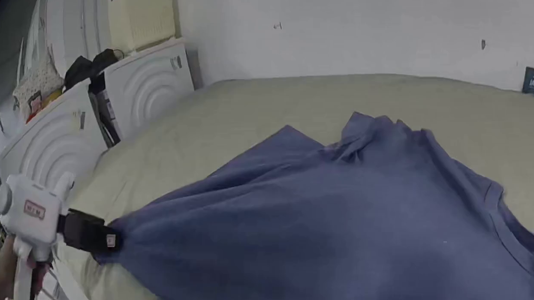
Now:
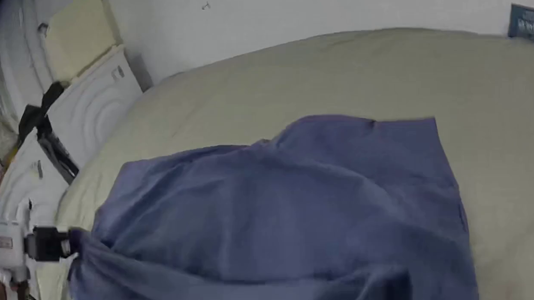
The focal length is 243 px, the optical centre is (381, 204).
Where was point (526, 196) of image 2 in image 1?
out of view
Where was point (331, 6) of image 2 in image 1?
[388, 51]
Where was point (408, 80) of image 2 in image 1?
[467, 112]
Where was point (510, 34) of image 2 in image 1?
[524, 91]
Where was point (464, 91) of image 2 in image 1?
[503, 122]
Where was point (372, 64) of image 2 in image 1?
[437, 99]
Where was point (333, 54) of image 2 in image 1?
[402, 88]
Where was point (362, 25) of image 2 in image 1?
[411, 71]
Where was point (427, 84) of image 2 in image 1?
[479, 115]
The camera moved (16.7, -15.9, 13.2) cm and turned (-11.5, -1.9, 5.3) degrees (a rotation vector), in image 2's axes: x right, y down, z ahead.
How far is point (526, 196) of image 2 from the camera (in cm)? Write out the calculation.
Same point in image 1: out of view, so can't triangulate
Estimated depth ≈ 21.5 cm
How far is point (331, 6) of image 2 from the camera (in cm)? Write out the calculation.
Same point in image 1: (388, 51)
Lens distortion: too large to triangulate
Estimated depth ≈ 66.3 cm
